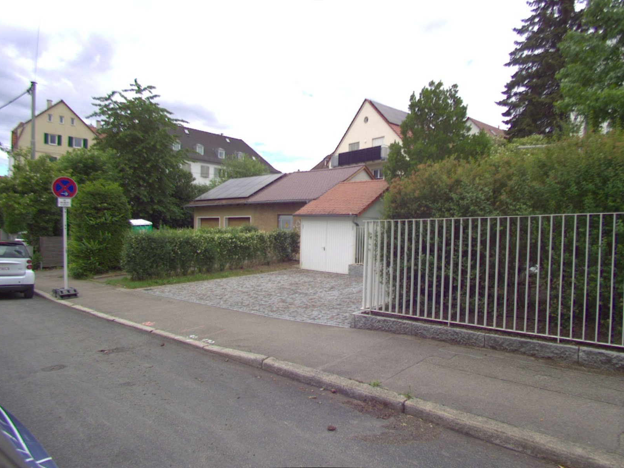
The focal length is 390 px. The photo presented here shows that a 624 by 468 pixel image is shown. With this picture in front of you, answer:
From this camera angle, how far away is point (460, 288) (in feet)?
18.0

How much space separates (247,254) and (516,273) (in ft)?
40.9

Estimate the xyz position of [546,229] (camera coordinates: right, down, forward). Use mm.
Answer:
(2820, -58, 4622)

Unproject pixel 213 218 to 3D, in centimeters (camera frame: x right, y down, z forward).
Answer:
(-632, -99, 2509)

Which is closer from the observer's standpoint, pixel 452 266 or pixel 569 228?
pixel 569 228

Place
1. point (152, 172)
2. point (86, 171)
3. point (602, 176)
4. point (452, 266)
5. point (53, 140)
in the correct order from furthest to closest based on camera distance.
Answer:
1. point (53, 140)
2. point (152, 172)
3. point (86, 171)
4. point (452, 266)
5. point (602, 176)

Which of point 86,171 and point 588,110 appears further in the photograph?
point 86,171

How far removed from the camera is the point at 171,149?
1109 inches

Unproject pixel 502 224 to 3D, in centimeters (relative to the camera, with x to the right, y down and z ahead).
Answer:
(248, -12, 503)

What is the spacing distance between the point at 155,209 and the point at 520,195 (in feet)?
87.4

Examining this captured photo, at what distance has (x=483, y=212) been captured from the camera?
5079mm

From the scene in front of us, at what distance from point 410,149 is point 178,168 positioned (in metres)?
22.1

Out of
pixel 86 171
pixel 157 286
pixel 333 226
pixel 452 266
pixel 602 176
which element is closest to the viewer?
pixel 602 176

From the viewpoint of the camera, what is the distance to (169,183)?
28052 millimetres

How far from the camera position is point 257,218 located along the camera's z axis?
71.2 feet

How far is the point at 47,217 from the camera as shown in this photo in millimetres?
18758

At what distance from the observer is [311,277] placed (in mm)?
14022

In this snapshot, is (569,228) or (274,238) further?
(274,238)

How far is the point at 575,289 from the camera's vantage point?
4588 millimetres

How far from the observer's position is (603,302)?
4.94 m

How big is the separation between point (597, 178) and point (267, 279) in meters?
10.8

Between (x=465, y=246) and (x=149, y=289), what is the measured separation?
9.08 m

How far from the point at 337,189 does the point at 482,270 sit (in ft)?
43.5
